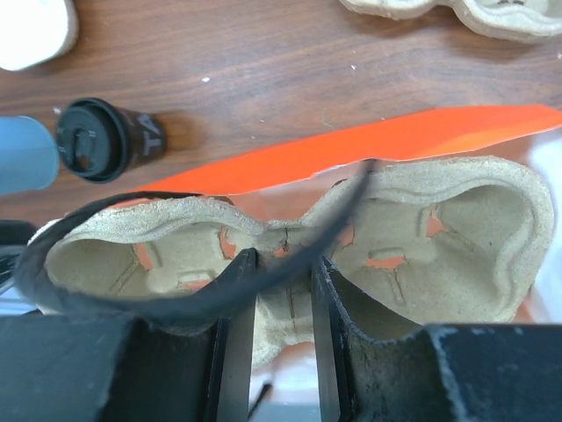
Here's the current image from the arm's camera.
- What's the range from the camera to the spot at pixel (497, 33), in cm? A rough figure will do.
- 29cm
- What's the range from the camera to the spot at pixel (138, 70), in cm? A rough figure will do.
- 43cm
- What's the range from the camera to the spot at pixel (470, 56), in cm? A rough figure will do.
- 34cm
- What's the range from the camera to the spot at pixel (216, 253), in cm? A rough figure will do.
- 16cm
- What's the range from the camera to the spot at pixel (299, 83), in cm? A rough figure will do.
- 39cm
